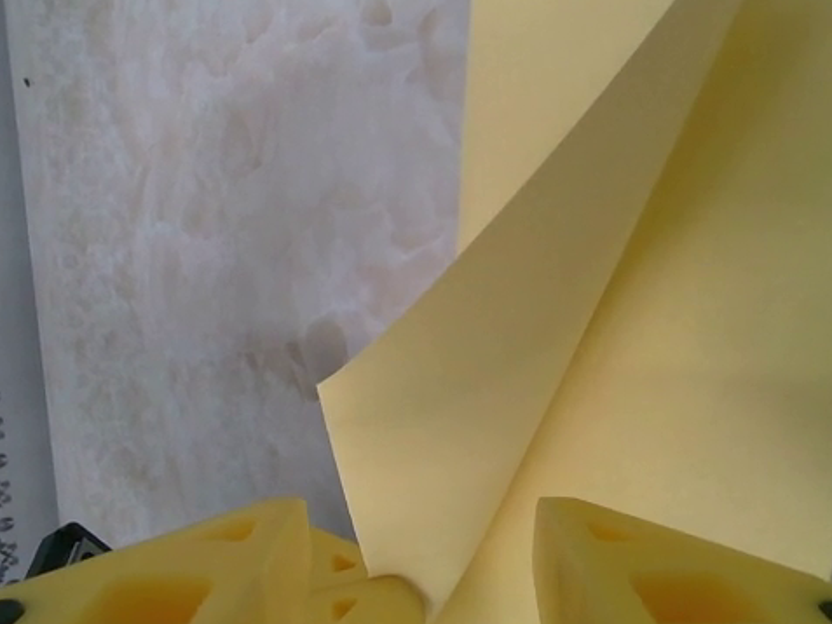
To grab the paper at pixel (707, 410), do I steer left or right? right
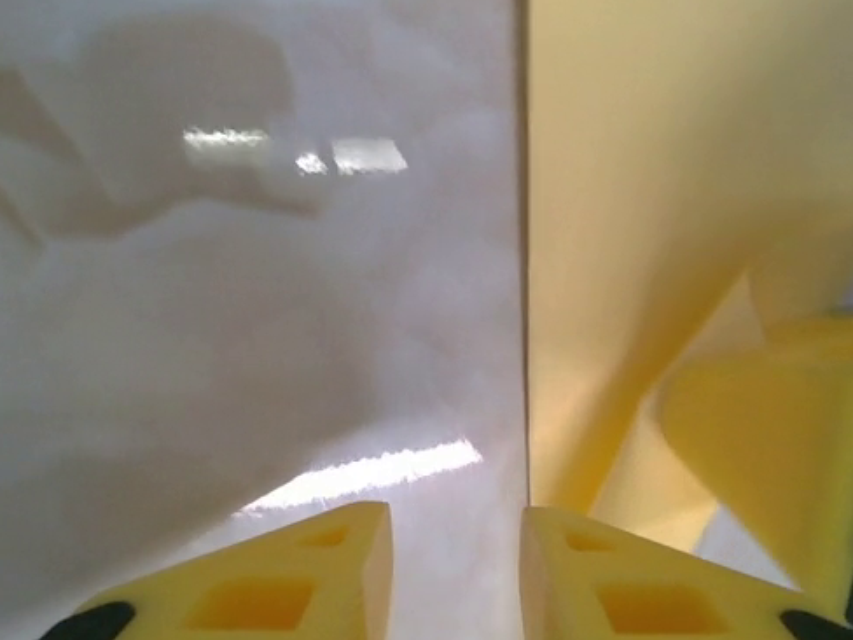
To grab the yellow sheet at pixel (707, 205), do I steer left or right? right
